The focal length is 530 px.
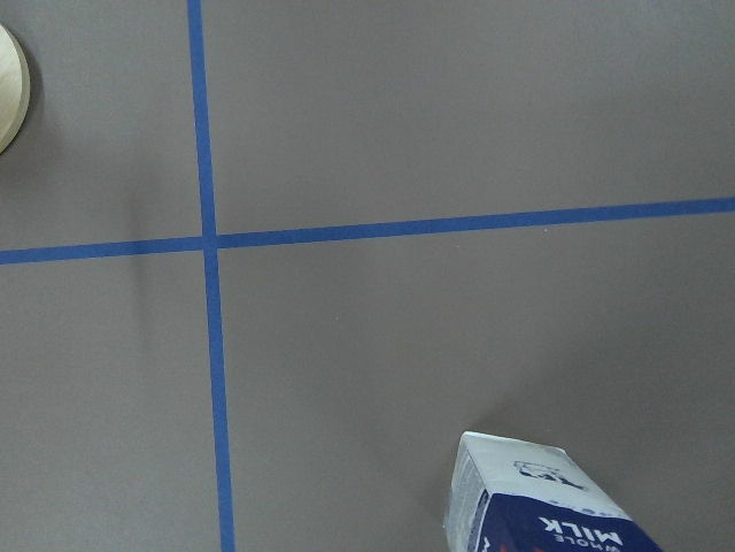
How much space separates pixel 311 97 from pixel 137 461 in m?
0.292

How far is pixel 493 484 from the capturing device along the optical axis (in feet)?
0.930

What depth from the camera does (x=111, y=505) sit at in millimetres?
387

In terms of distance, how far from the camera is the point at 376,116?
0.385 meters

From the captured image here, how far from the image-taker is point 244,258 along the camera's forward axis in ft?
1.267

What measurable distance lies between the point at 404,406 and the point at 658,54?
12.17 inches

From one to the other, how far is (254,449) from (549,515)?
213 millimetres

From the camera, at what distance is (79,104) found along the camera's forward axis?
39.1 centimetres

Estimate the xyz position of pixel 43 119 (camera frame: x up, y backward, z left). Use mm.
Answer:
(118, -392, 239)

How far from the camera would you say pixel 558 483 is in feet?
0.956

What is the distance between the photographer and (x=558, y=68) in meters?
0.381

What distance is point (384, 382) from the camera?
38.2 centimetres

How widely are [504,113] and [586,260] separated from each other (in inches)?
4.71

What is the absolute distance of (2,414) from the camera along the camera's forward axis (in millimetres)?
390

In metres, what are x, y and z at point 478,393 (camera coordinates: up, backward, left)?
(-0.082, -0.380, -0.078)

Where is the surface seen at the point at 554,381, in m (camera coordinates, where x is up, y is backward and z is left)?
(-0.072, -0.379, -0.132)

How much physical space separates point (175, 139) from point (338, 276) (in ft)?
0.508

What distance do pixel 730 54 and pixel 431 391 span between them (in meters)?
0.321
